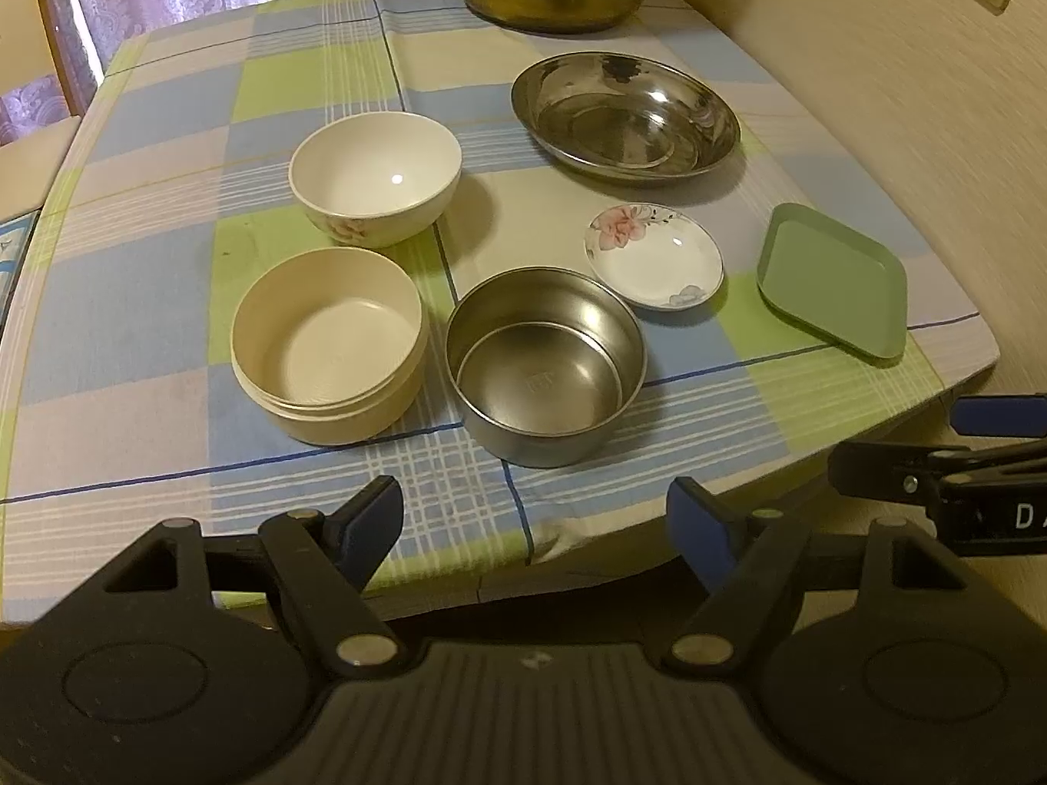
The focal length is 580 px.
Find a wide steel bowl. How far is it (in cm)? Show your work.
Pixel: (548, 357)
Edges: (454, 310), (620, 415)
Apparent size = sqrt((620 - 454)^2 + (415 - 310)^2) = 196 px
Actual size ≈ 11.6 cm
Distance from the camera = focal length * actual size / apparent size = 580 * 11.6 / 196 = 34.3 cm
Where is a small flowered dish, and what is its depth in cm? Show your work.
Pixel: (650, 253)
Edges: (597, 216), (711, 296)
Apparent size = sqrt((711 - 597)^2 + (296 - 216)^2) = 139 px
Actual size ≈ 10.4 cm
Distance from the camera = focal length * actual size / apparent size = 580 * 10.4 / 139 = 43.4 cm
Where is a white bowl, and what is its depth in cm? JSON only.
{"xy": [372, 180], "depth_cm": 41.8}
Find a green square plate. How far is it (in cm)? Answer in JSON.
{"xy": [829, 277], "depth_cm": 43.8}
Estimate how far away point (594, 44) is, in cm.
63.5
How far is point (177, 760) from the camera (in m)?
0.036
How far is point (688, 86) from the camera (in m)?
0.534
